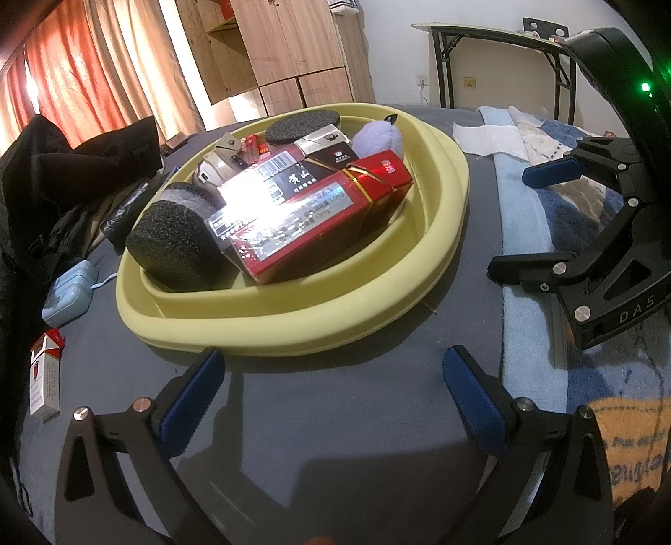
Query: what is distance of the point at (188, 462) to the camera
[1] 2.2 cm
[2] 16.6 cm
[3] 4.3 cm
[4] 8.4 cm
Result: [4]
Query: i need the depth for the point at (446, 304)
[1] 6.4 cm
[2] 3.7 cm
[3] 11.3 cm
Result: [3]
Query: Report the depth value at the point at (206, 81).
[1] 241.1 cm
[2] 132.4 cm
Result: [2]
Query: In this image, is the point at (498, 131) over 30 cm away from the camera?
[1] Yes
[2] No
Result: [2]
Query: Which of these is closer to the viewer: the point at (155, 155) or the point at (486, 459)?
[1] the point at (486, 459)
[2] the point at (155, 155)
Result: [1]
